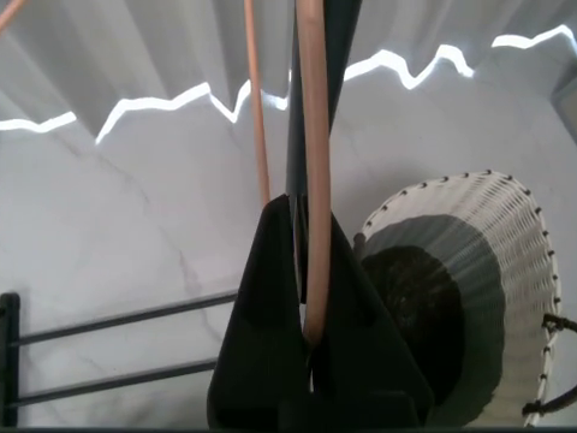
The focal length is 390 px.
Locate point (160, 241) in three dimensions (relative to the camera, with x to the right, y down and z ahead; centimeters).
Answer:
(-35.4, 6.8, 104.7)

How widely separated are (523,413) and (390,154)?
2.494ft

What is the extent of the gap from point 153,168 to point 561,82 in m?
1.301

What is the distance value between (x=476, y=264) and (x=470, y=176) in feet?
0.774

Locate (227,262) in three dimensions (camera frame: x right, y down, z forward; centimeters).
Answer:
(-16.5, 12.4, 103.7)

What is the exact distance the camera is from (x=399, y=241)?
88.1cm

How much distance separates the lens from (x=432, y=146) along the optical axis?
3.872 ft

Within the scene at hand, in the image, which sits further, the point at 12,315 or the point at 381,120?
the point at 381,120

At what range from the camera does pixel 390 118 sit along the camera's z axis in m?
1.198

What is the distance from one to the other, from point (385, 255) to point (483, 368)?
0.299 m

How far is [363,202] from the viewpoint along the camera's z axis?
1.111 m

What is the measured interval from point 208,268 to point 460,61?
1.019 m

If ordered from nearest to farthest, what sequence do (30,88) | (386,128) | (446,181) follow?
(446,181) < (30,88) < (386,128)

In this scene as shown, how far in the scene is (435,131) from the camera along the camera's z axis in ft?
3.918

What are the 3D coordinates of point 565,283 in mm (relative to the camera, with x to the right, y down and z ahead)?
(729, 176, 1067)

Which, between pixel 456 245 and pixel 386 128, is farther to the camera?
pixel 386 128

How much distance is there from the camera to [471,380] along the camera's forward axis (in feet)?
2.516

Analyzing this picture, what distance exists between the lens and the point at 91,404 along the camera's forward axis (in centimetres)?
91.1

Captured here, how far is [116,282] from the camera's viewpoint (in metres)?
1.006

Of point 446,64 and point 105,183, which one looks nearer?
point 105,183

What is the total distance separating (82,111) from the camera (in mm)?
1044

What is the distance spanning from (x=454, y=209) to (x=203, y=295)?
0.632m

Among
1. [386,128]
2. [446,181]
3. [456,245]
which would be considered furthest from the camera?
[386,128]
